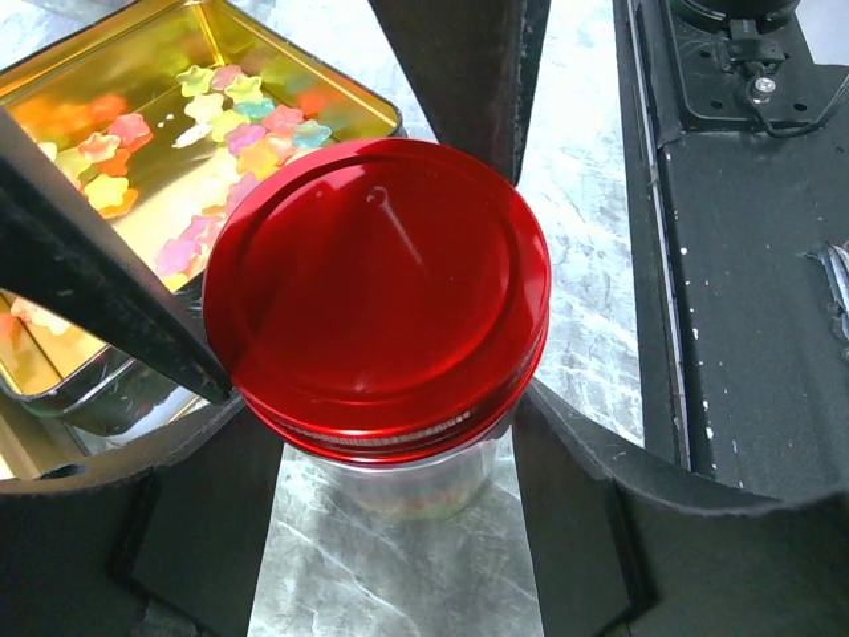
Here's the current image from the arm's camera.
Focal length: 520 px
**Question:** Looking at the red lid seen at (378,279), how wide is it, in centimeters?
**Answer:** 5.8 centimeters

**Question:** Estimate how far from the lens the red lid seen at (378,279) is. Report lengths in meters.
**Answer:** 0.089 meters

